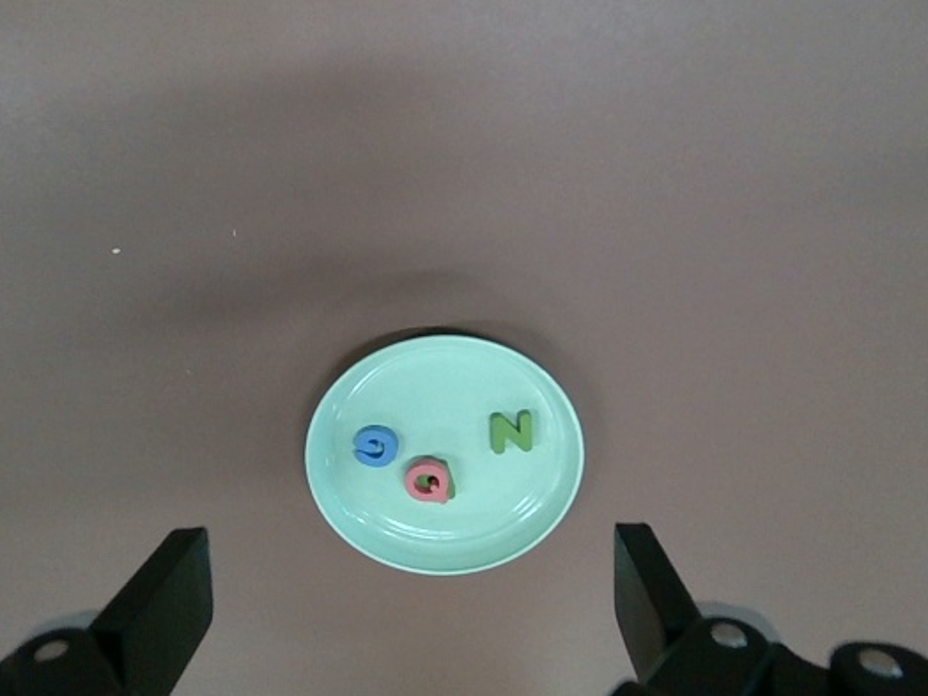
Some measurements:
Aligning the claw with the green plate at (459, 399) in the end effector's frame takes 0.6 inches right and 2.3 inches down.
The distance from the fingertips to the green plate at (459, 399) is 13.2 inches.
